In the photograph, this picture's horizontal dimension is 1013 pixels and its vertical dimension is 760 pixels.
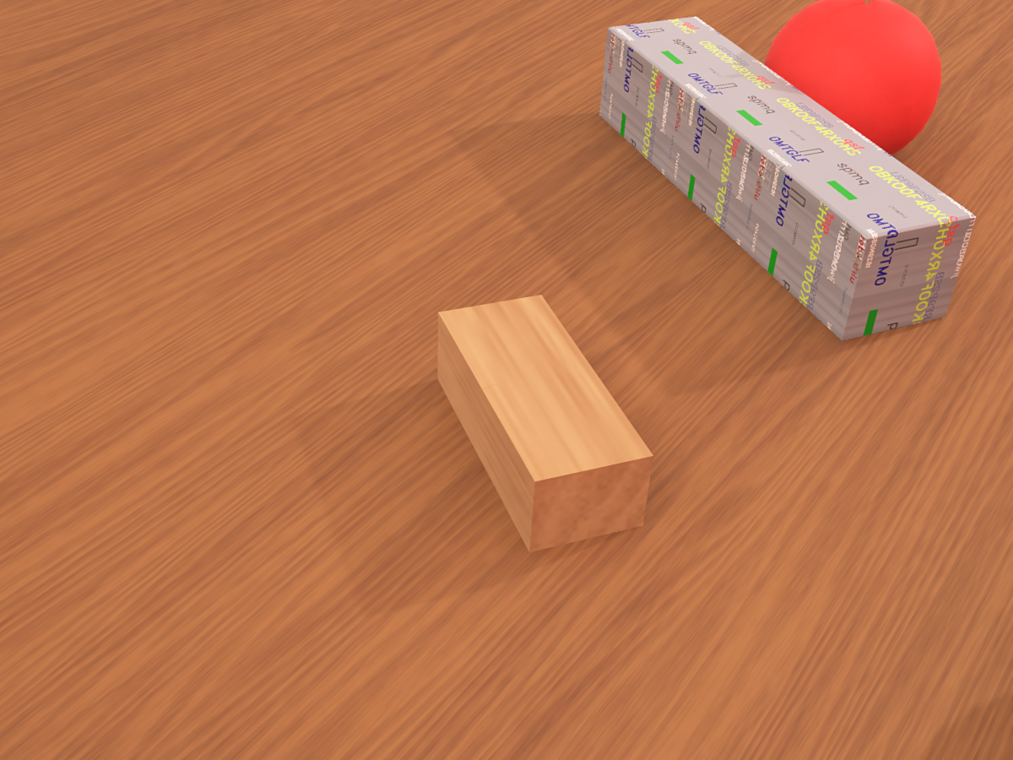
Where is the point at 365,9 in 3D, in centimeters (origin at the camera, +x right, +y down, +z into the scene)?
(-7.1, -18.7, 63.1)

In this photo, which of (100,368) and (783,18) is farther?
(783,18)

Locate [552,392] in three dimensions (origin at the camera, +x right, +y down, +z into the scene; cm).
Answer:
(1.3, 0.3, 34.4)

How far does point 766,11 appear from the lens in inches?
25.71

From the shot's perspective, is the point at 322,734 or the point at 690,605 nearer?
the point at 322,734

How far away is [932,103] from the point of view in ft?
1.605

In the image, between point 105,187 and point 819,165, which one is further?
point 105,187

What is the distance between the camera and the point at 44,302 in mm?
412

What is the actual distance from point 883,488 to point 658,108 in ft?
0.660

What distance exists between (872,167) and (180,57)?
0.322 metres

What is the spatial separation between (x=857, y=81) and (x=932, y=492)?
0.612ft

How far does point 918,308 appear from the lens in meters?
0.419

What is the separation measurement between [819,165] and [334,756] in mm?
261

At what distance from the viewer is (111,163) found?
490 mm

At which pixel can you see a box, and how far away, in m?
[786,177], 0.422 m

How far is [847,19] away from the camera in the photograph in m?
0.477

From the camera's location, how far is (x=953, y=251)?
0.409 m

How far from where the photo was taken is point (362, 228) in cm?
45.9
